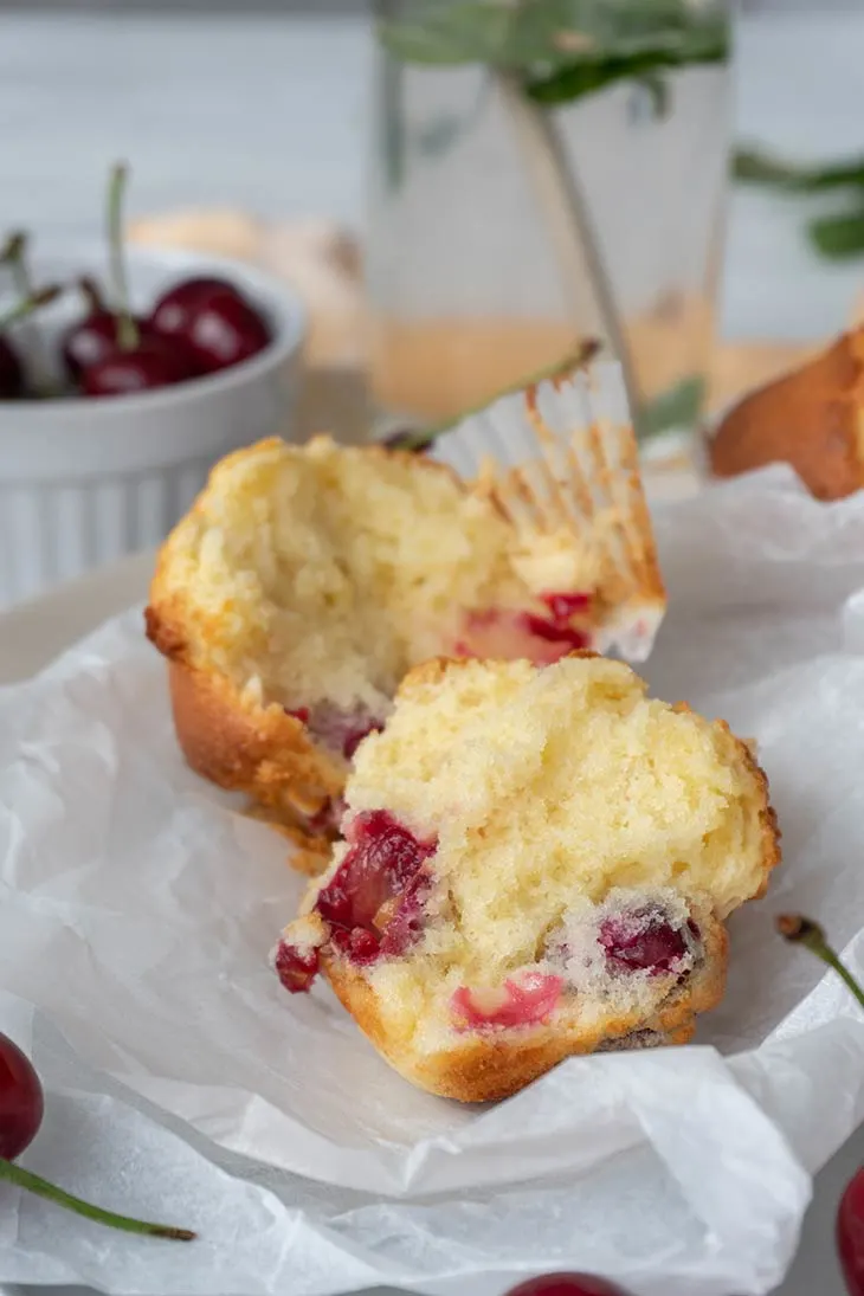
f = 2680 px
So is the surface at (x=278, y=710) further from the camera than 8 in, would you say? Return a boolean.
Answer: True
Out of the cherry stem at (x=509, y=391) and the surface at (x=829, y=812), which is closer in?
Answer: The surface at (x=829, y=812) is in front.
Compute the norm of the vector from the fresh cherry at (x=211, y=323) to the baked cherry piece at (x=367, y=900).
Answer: It's about 7.3 in.
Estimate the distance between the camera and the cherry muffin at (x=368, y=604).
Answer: Approximately 15.4 in.
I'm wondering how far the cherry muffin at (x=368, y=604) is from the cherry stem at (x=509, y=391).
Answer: 1.8 in or so.
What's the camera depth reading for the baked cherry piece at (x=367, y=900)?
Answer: I'd say 13.4 in.
